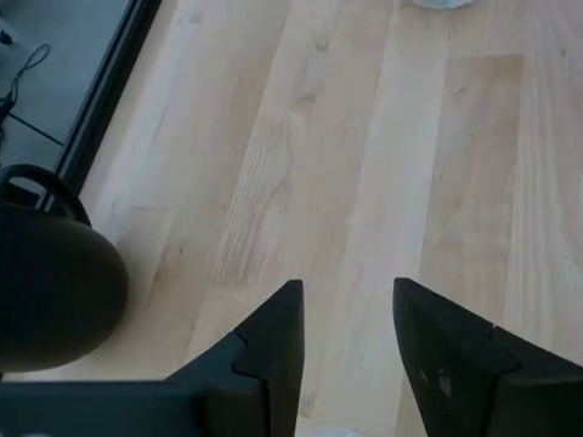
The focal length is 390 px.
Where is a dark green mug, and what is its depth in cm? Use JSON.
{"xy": [23, 277], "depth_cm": 20.9}
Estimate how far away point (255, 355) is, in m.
0.065
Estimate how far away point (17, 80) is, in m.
2.197
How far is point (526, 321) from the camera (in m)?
0.206
